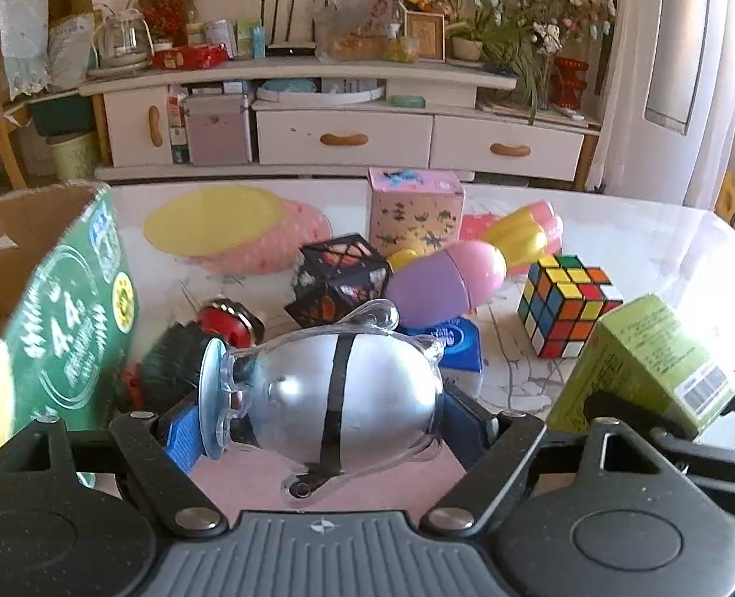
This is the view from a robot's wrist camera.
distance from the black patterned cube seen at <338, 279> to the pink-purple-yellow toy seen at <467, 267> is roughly 6.8 cm
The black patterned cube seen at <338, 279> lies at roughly 23.2 cm from the camera.
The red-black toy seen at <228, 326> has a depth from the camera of 21.6 cm.
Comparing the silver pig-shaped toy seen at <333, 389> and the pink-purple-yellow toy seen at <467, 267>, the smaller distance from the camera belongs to the silver pig-shaped toy.
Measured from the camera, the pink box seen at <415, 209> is 30.6 cm away.
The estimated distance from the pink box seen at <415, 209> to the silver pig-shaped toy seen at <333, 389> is 21.4 cm.
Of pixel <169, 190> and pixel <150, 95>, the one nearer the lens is pixel <169, 190>.
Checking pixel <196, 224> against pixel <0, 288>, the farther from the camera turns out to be pixel <196, 224>.
